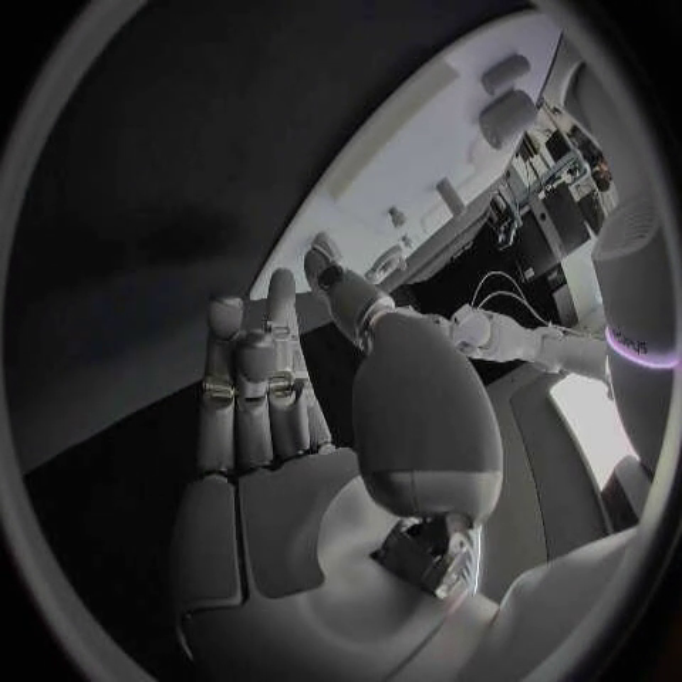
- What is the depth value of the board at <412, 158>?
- 4.3 in
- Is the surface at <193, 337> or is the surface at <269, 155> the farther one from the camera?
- the surface at <193, 337>
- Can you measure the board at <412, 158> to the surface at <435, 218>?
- 8.0 in
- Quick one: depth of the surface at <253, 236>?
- 4.6 in
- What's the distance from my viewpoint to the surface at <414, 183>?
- 5.6 in
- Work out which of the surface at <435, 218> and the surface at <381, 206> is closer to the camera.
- the surface at <381, 206>
